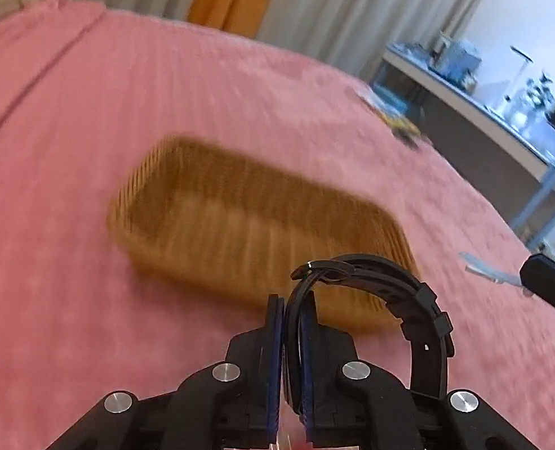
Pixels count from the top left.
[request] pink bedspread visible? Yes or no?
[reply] Yes.
